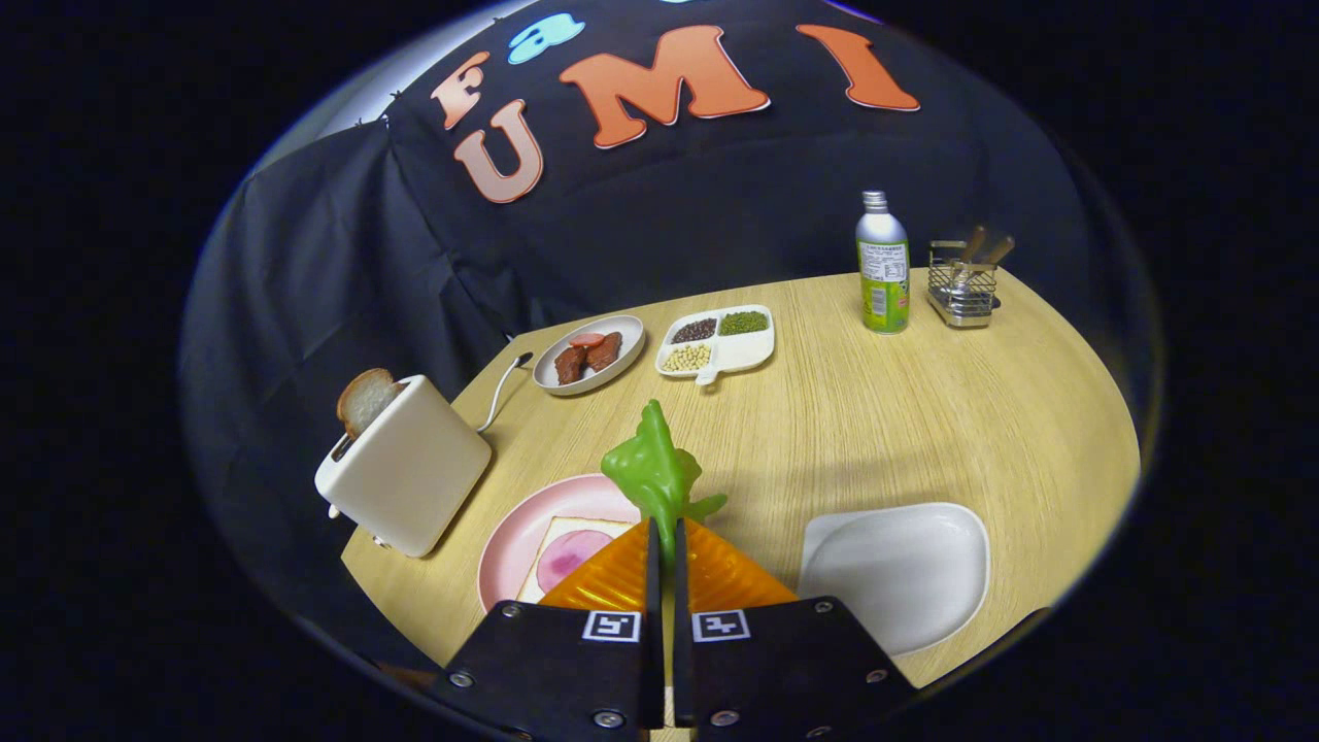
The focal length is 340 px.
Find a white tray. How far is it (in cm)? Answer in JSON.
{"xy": [739, 351], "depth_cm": 39.7}
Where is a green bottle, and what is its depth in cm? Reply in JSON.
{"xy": [881, 235], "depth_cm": 26.3}
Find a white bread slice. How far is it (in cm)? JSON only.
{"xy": [561, 524], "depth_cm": 24.8}
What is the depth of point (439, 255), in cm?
86.1
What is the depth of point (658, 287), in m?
0.762
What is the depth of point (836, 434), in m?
0.270
